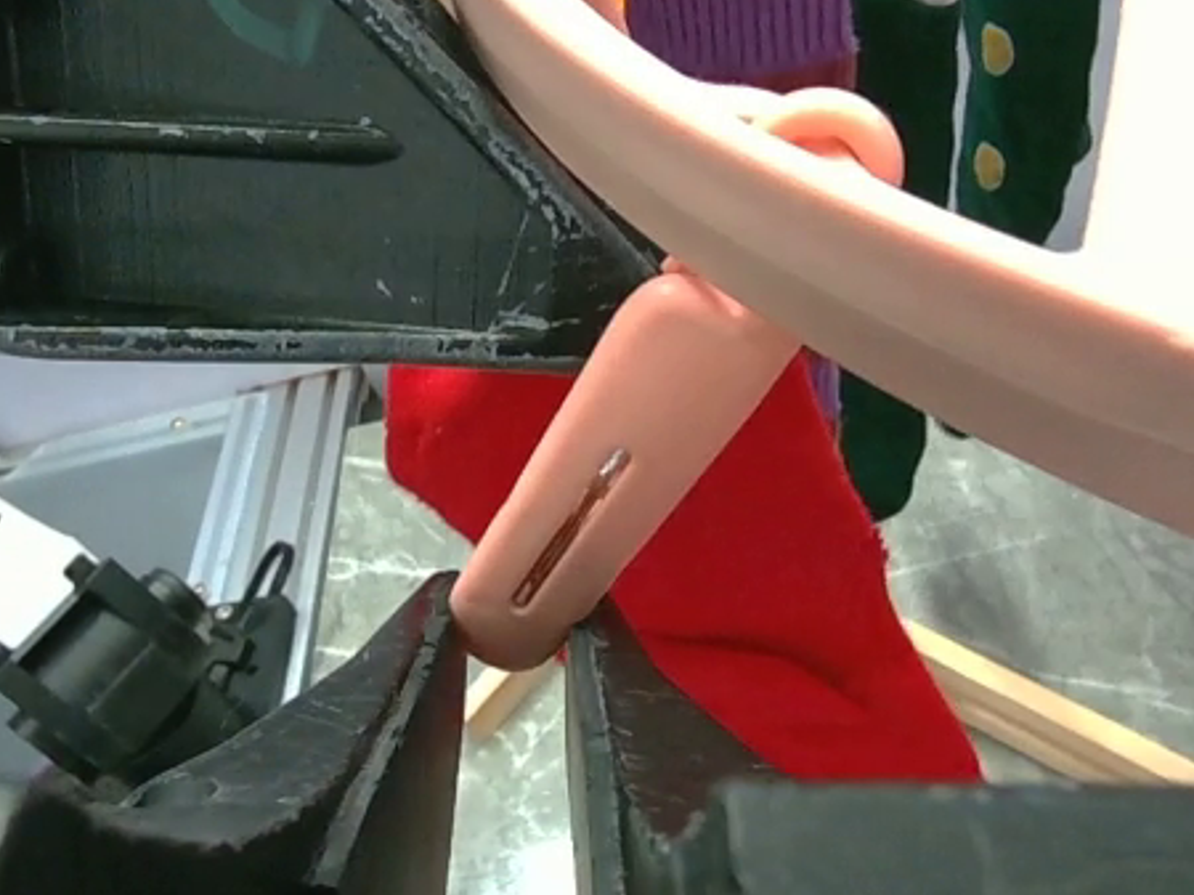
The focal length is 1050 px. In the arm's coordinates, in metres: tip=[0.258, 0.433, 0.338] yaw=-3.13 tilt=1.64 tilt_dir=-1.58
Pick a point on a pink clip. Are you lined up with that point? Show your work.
Pink clip: at (598, 489)
Spot straight below the gripper: (514, 599)
Error right in the image ≈ 0.020 m
Error up in the image ≈ -0.014 m, ignoring height (the point only appears above the landing spot because of the viewpoint)
Image right, in the arm's axes = (cos(yaw), sin(yaw)) = (cos(-3.13), sin(-3.13)) = (-1.000, -0.012)
Image up, in the arm's axes = (-sin(yaw), cos(yaw)) = (0.012, -1.000)
Move = error right * image right + error up * image up = 0.020 * (-1.000, -0.012) + (-0.014) * (0.012, -1.000) = (-0.020, 0.014) m
Target = tip + move = (0.258, 0.433) + (-0.020, 0.014) = (0.238, 0.447) m
Distance to move = sqrt((-0.020)^2 + 0.014^2) = 0.024 m
Lined up (within 0.02 m)? 0.024 >= 0.02, so no
